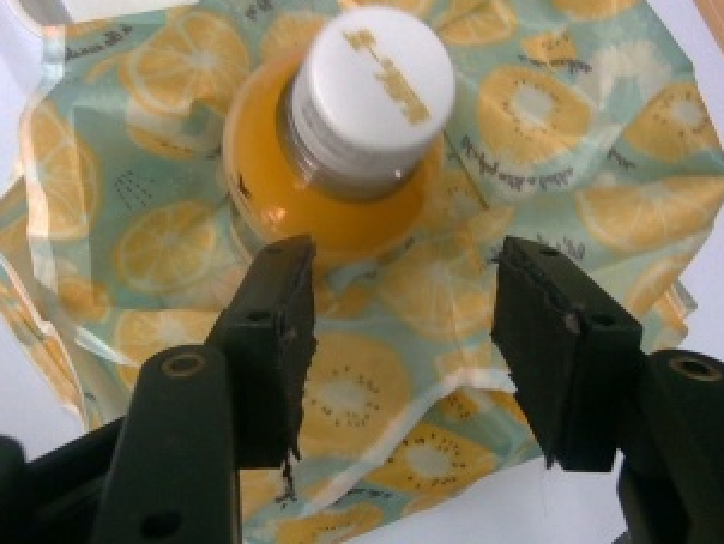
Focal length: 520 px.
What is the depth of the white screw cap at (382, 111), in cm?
10.3
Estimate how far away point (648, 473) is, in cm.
6.9
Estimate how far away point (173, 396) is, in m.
0.063
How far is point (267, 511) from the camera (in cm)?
19.6
